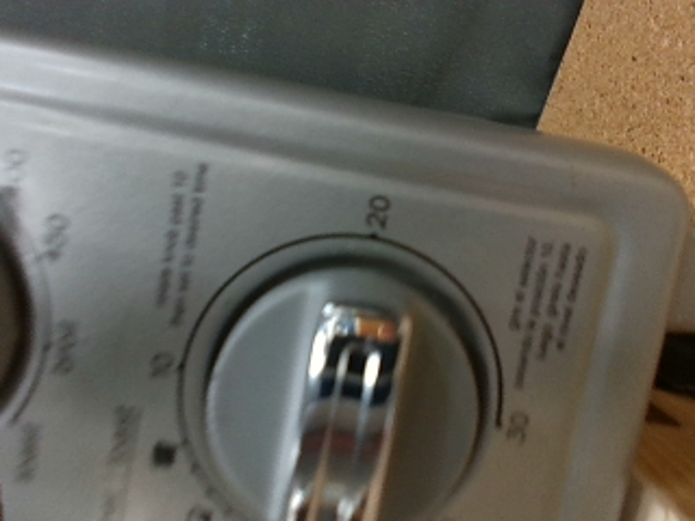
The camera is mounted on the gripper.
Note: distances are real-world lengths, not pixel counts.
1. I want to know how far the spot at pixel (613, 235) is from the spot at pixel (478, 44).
27 cm.
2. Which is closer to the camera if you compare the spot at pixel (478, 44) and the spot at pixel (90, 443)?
The spot at pixel (90, 443).
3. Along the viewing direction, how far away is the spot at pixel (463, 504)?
9 cm.
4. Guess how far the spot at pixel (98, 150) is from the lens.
9 cm.
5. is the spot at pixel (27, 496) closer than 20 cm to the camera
Yep.
